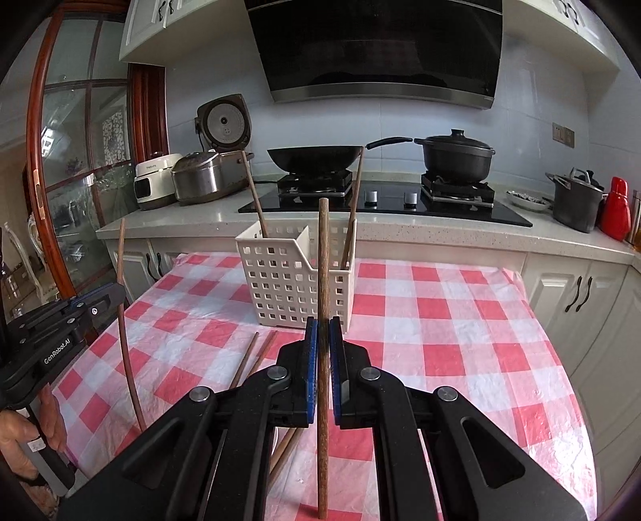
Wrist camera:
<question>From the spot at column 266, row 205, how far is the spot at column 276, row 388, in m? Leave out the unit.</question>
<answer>0.640</answer>
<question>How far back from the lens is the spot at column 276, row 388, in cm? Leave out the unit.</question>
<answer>6.9</answer>
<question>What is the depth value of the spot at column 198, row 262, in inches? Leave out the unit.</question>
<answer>23.6</answer>
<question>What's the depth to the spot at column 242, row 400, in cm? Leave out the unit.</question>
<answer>6.0</answer>
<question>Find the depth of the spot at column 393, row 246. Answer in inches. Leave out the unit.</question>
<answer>20.6</answer>
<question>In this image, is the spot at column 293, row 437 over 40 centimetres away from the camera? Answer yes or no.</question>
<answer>No</answer>
